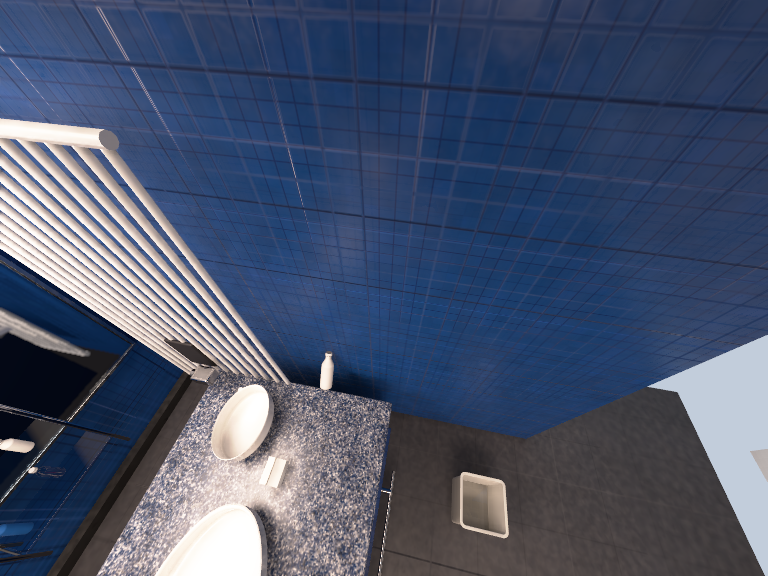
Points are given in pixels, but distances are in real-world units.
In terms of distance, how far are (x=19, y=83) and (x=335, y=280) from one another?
3.016ft

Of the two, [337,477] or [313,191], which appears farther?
[337,477]

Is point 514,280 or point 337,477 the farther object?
point 337,477

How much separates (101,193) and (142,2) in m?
0.40

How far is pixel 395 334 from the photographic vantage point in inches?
49.62

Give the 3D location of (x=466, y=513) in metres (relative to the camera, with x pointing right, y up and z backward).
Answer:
(0.577, -1.578, -1.887)

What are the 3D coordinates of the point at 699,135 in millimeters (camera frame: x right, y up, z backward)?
(568, 274, -485)

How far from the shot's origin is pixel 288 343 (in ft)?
5.21

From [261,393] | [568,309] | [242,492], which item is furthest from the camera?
[261,393]

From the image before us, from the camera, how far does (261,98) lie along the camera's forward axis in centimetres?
57.6

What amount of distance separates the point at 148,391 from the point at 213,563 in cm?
153.1

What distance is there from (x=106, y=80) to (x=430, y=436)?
250.8 centimetres

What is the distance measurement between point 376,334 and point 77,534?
2404mm

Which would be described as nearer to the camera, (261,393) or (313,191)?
(313,191)

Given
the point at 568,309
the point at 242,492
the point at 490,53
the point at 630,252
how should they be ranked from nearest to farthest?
the point at 490,53, the point at 630,252, the point at 568,309, the point at 242,492

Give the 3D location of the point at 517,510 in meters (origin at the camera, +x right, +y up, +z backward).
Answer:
(0.942, -1.571, -1.903)

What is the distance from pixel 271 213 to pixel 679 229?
3.448 feet

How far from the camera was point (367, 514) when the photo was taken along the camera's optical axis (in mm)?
1221

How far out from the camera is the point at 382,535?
5.950 feet

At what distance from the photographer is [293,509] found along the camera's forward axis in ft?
4.03

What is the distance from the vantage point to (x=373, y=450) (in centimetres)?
137.7

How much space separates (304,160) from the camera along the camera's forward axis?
2.192 ft

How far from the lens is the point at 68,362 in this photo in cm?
153.5
